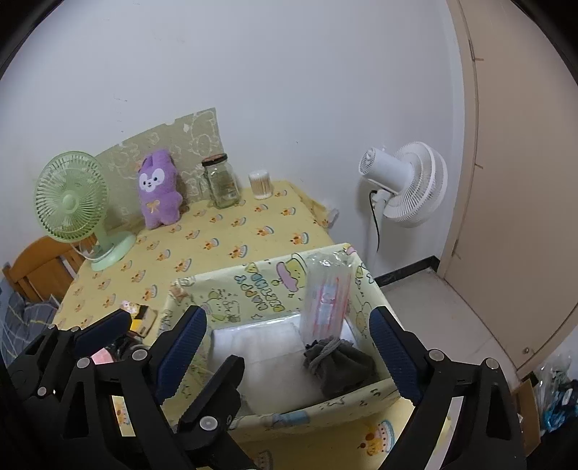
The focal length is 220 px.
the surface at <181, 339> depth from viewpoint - 8 cm
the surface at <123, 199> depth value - 59 cm
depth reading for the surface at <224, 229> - 50 cm
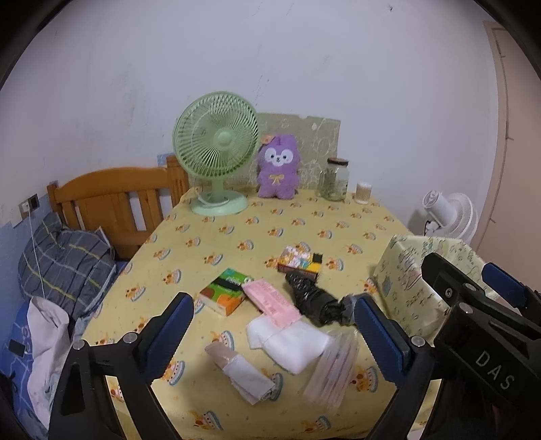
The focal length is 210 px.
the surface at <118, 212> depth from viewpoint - 75 cm
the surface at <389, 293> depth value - 28 cm
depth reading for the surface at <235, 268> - 37 cm
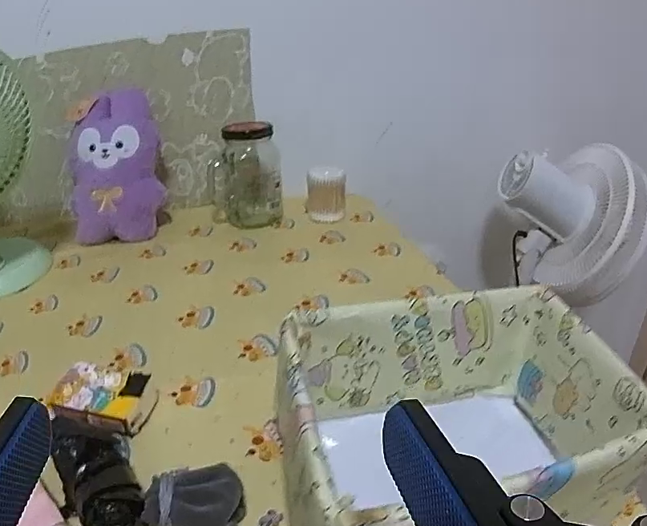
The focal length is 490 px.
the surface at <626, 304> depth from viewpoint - 117 cm
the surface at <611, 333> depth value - 120 cm
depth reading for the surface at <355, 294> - 52 cm
